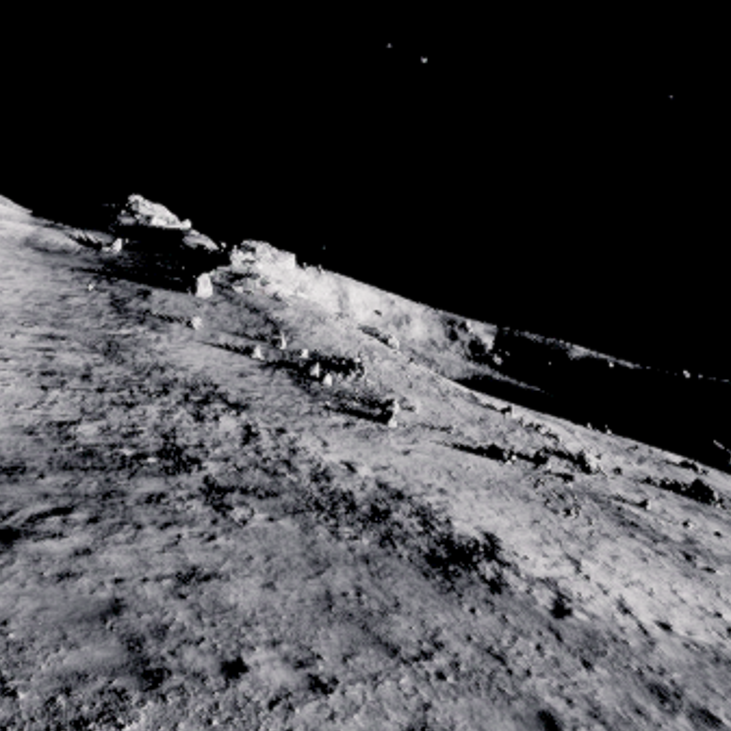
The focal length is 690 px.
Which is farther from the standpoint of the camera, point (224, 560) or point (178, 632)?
point (224, 560)

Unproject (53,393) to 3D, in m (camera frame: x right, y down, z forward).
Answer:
(-12.41, 1.10, 26.58)

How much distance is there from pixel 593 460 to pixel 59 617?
5522 cm

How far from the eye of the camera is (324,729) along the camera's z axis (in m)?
7.39

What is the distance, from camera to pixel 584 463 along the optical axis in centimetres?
5778

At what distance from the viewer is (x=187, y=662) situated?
26.3 ft

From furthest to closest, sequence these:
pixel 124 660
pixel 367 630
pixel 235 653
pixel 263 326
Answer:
1. pixel 263 326
2. pixel 367 630
3. pixel 235 653
4. pixel 124 660

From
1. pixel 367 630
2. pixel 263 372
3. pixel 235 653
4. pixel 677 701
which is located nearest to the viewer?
pixel 235 653

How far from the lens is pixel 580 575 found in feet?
69.5

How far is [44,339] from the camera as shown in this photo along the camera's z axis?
3979cm

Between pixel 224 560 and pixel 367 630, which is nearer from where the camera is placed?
pixel 367 630

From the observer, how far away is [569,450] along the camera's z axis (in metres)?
64.5

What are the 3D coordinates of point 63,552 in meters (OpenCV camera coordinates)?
(-4.82, 2.95, 10.80)

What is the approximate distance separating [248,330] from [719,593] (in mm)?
52893

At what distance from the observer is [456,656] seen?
434 inches

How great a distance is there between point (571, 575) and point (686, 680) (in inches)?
273

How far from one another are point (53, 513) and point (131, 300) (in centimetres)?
5930

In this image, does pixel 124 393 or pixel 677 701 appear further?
pixel 124 393

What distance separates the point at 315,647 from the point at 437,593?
5.50m

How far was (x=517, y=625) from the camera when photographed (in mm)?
13922

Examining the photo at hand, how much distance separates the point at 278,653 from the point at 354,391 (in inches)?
1943

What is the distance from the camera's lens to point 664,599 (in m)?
21.5

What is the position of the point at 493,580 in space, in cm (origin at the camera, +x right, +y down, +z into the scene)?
(302, 519, 1740)
